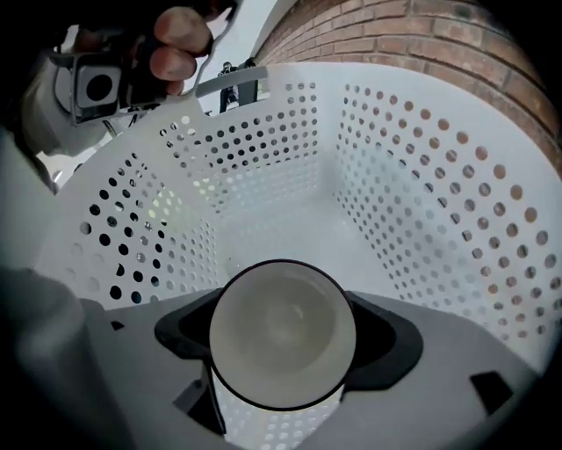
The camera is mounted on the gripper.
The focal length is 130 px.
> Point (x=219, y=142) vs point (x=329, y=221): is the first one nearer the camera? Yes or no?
Yes
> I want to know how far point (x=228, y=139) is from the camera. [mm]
139
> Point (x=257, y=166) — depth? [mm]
180
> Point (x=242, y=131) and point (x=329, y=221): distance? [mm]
178
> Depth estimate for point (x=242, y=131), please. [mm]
138
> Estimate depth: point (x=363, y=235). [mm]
170
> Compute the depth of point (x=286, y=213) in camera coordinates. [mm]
229
